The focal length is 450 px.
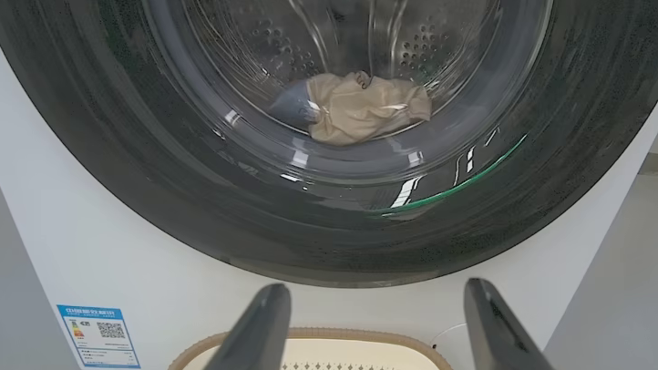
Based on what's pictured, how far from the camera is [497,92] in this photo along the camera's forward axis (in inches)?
14.74

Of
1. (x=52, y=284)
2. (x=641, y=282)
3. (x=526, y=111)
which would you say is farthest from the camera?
(x=641, y=282)

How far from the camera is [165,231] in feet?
1.326

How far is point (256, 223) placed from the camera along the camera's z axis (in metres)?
0.396

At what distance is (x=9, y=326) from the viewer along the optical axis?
643 millimetres

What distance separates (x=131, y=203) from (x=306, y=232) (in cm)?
14.5

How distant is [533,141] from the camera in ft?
1.147

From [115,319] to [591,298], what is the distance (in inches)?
29.43

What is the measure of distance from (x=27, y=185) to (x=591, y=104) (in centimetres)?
48.1

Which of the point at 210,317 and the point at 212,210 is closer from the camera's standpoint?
the point at 212,210

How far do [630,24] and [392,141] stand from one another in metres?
0.222

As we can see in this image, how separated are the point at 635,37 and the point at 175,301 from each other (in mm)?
489

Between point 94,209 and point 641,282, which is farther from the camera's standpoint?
point 641,282

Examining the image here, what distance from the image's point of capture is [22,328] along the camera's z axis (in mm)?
641

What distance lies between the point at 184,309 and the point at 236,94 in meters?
0.244

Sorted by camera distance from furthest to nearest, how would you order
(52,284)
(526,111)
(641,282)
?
(641,282) > (52,284) > (526,111)

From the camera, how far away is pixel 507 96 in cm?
36.4

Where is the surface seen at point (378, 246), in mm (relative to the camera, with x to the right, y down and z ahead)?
(45, 57, 401)

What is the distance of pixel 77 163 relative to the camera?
40.9cm

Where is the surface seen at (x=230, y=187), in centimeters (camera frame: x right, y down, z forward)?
(-8.2, 0.3, 38.8)

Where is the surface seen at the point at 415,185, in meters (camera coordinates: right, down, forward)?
(0.077, 0.001, 0.395)

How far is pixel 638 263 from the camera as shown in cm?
83.9

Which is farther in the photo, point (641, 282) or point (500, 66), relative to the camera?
point (641, 282)
